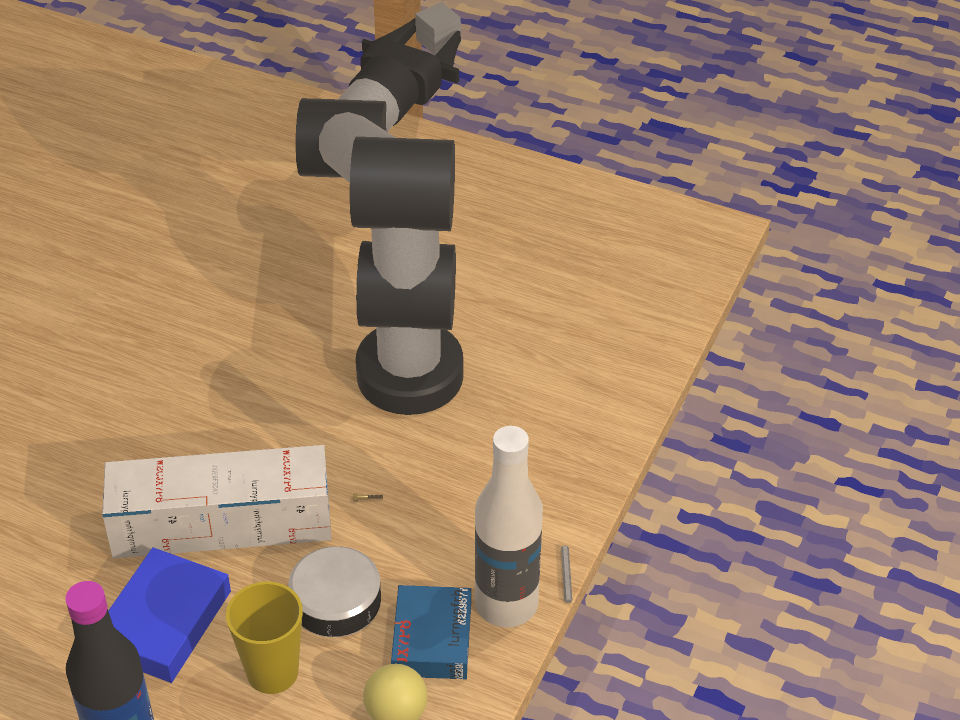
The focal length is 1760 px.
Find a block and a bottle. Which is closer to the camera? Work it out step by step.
Block: at (436, 26), depth ≈ 206.3 cm
Bottle: at (508, 535), depth ≈ 154.3 cm
Comparison: 154.3 < 206.3
Answer: bottle
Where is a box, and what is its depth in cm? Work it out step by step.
Location: (216, 501)
Opposite edges: (102, 510), (327, 492)
Size in the image = sqrt((327 - 102)^2 + (510 - 492)^2) = 226 px
True size ≈ 21.0 cm
Depth = focal length * true size / size in the image = 1760 * 21.0 / 226 = 163.5 cm
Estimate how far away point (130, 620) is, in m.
1.611
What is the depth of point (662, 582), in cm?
261.1
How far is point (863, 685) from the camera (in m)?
2.488
